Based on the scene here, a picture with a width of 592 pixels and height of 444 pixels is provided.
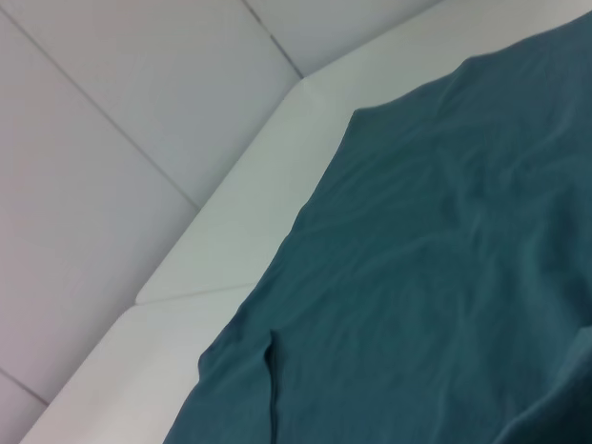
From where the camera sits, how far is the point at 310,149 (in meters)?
0.837

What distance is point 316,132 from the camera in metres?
0.872

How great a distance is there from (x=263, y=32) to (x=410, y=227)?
29.87 inches

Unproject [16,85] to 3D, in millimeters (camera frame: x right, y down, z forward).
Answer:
(-404, -198, 852)

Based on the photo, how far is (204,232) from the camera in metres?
0.884

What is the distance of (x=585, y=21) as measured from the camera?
1.850ft

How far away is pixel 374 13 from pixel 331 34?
10.3 cm

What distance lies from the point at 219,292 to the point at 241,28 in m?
0.628

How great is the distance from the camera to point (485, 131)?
21.15 inches

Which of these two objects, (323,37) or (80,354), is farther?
(323,37)

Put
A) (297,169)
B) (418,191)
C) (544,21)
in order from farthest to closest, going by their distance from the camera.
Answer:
1. (297,169)
2. (544,21)
3. (418,191)

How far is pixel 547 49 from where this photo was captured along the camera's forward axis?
0.573 m

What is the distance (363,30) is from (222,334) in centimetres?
67.6

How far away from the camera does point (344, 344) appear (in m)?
0.445

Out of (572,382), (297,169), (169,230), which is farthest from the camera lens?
(169,230)

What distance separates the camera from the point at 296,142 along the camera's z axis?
0.905 meters

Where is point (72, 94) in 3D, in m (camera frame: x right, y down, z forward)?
(-0.343, -0.196, 0.902)

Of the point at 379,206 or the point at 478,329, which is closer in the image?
the point at 478,329

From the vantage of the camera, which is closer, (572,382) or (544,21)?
(572,382)

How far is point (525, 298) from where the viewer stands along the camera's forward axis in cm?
35.4

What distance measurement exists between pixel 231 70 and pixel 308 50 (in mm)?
158

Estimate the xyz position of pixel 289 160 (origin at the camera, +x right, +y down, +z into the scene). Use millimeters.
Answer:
(-10, -92, 860)

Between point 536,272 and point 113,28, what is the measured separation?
2.690ft
